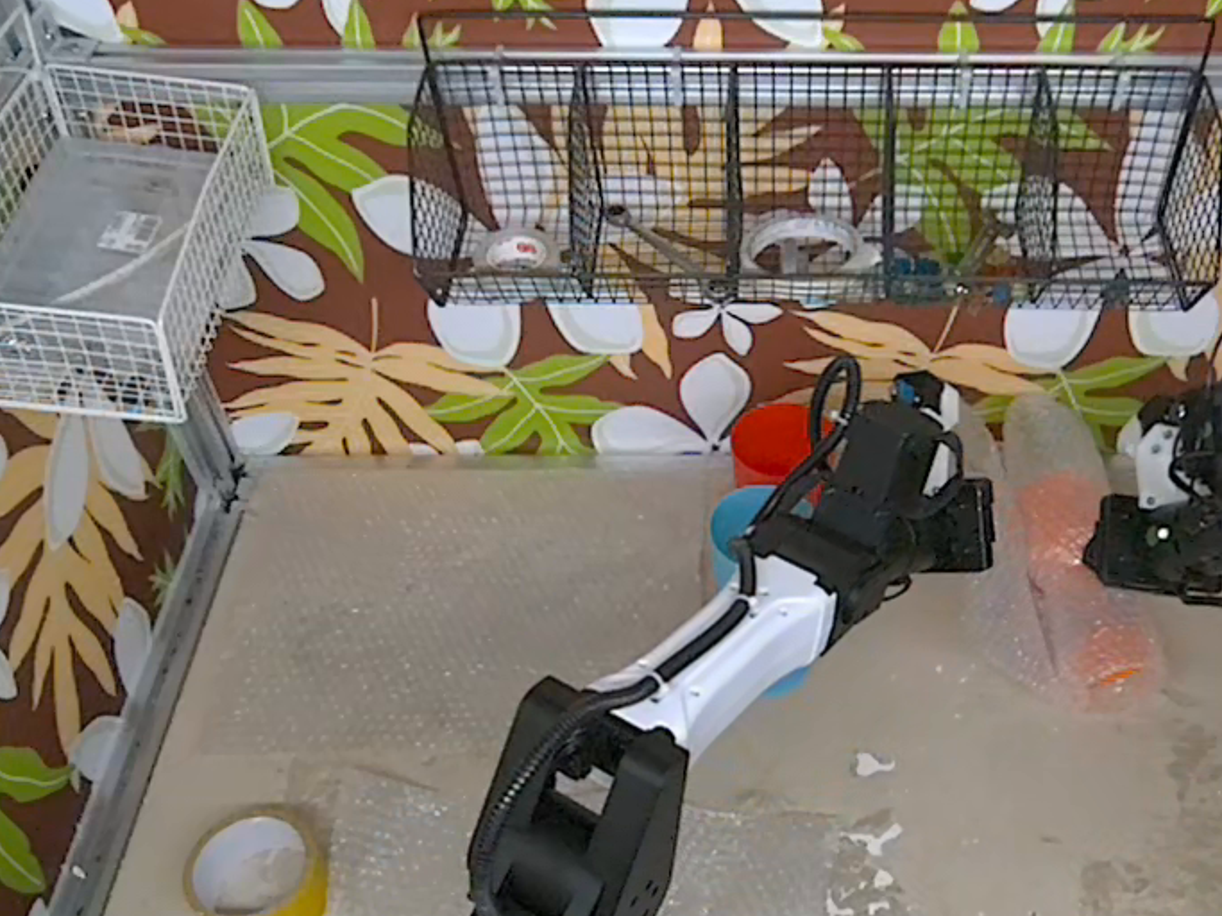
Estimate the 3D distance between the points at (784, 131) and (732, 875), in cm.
54.7
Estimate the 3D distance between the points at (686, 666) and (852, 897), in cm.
32.5
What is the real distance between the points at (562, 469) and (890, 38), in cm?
50.7
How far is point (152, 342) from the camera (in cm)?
78.3
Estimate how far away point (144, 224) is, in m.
0.882
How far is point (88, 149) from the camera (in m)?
0.950
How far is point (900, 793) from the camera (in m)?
1.016
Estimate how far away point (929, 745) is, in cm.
103.7
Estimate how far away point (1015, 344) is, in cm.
116.8
